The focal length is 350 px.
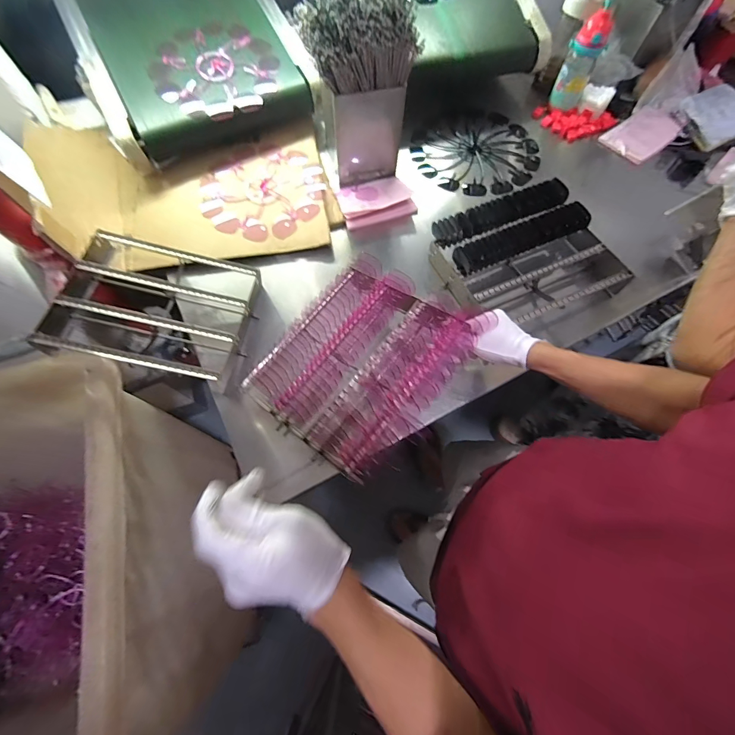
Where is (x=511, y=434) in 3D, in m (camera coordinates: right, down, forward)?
(0.562, 0.264, 1.354)

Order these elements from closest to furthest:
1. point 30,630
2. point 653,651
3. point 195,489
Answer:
point 653,651 → point 195,489 → point 30,630

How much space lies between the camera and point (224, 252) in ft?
2.459

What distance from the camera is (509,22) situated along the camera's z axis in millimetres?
905

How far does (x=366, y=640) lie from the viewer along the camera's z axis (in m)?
0.291

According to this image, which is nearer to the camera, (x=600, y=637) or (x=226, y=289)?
(x=600, y=637)

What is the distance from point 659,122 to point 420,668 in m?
1.299

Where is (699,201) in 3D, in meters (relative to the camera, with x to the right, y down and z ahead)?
(0.526, -0.263, 0.549)

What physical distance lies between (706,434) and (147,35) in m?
1.233

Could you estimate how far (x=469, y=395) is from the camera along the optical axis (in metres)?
0.640

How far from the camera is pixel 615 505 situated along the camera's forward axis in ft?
0.875

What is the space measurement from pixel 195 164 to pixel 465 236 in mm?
674

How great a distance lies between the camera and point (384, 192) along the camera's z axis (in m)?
0.800

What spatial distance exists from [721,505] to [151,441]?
2.823 feet

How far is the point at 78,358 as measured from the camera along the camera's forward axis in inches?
23.87

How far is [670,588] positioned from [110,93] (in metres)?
1.178

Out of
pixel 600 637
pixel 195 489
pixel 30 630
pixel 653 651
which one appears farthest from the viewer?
pixel 30 630

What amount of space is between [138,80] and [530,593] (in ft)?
3.819

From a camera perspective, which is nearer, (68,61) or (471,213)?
(471,213)

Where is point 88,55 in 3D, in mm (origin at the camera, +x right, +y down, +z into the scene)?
(-621, -695, 770)

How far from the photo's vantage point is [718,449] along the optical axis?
0.226 m

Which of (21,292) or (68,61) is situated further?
(68,61)

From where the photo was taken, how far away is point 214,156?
0.852m
